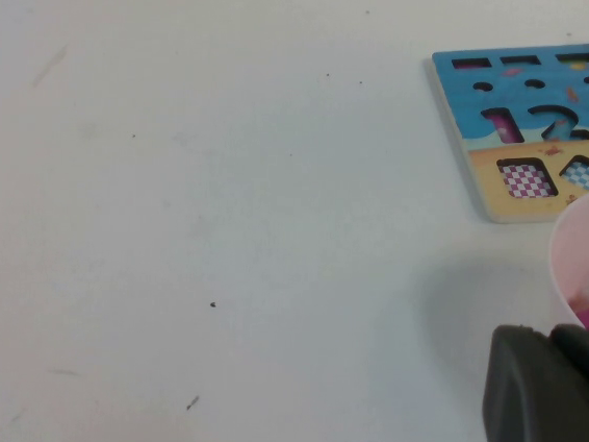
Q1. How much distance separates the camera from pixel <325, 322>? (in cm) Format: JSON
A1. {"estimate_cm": 31.1}

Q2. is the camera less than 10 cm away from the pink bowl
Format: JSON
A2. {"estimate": false}

